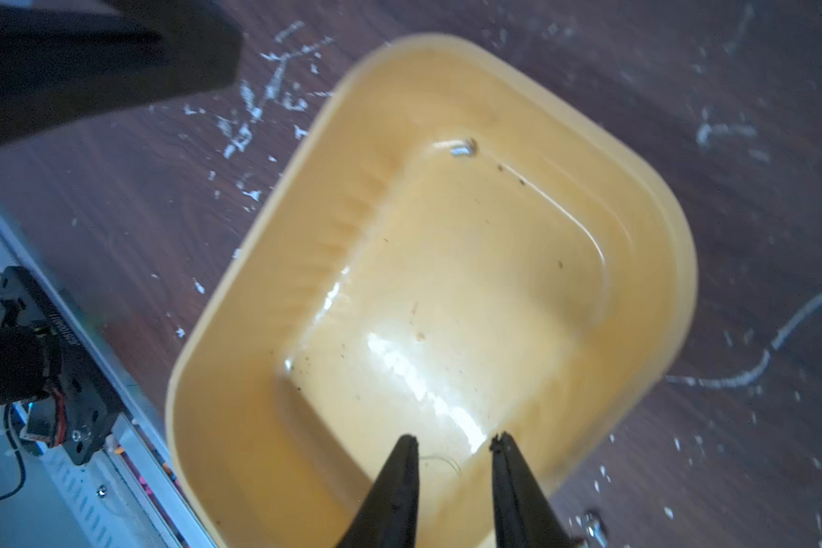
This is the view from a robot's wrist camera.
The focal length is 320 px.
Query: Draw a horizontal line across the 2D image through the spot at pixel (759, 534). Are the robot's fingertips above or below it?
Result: above
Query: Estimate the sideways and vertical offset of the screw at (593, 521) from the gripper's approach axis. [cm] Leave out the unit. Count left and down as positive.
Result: -7.5, 9.5
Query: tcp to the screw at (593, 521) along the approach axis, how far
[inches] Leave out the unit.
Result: 1.4
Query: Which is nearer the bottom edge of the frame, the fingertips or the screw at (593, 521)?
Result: the screw at (593, 521)
